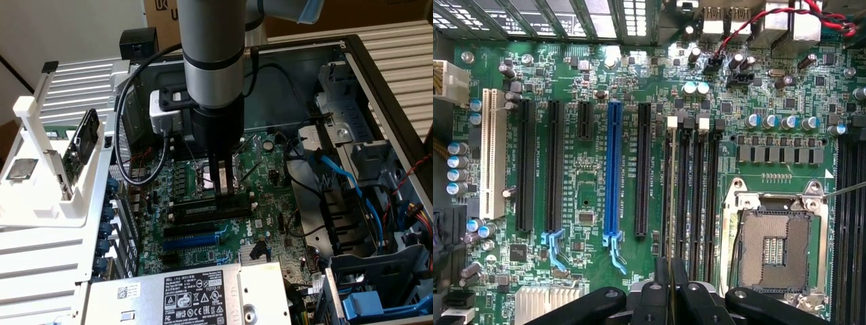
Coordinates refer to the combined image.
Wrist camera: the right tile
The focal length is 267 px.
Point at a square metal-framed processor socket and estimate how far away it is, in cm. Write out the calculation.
Position in the image: (774, 249)
Endpoints: (725, 235), (827, 237)
Apparent size = √((827 − 725)² + (237 − 235)²) = 102 px
Physical size ≈ 7.5 cm
Depth = focal length × physical size / apparent size = 267 × 7.5 / 102 = 19.6 cm
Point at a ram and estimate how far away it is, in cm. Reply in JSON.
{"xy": [671, 203], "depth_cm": 18.7}
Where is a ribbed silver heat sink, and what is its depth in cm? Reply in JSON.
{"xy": [548, 298], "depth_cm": 18.5}
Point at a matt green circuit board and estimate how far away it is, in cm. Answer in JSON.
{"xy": [588, 184], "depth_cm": 19.0}
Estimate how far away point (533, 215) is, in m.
0.19
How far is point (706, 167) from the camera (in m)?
0.19
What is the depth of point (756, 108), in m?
0.19
